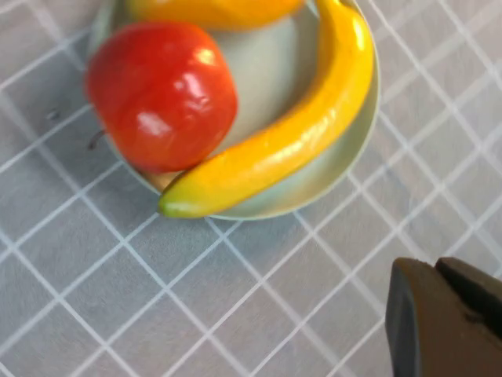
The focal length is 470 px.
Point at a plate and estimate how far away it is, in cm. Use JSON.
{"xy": [345, 168], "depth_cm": 29.8}
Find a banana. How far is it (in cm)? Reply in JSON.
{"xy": [290, 133], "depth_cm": 26.1}
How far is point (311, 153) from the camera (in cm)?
26.6
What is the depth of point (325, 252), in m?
0.312
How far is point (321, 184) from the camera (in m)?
0.296
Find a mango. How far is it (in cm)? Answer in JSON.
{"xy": [212, 12], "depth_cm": 26.2}
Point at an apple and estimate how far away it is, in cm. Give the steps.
Location: (161, 94)
Endpoints: (104, 125), (225, 62)
Apparent size = sqrt((225 - 104)^2 + (125 - 62)^2) = 136 px
Real size: about 6.9 cm
Depth = focal length * real size / apparent size = 470 * 6.9 / 136 = 23.8 cm
